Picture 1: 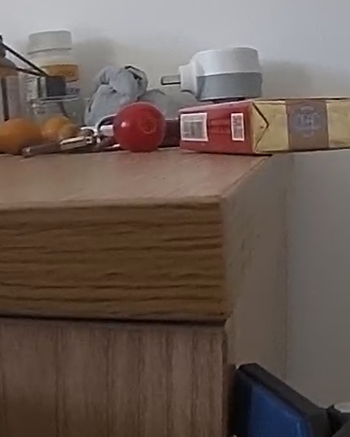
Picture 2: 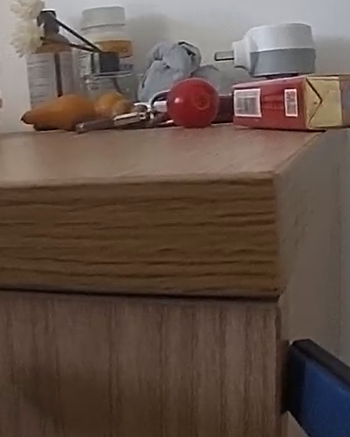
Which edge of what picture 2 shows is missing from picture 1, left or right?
left

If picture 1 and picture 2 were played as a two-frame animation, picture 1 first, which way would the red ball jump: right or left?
right

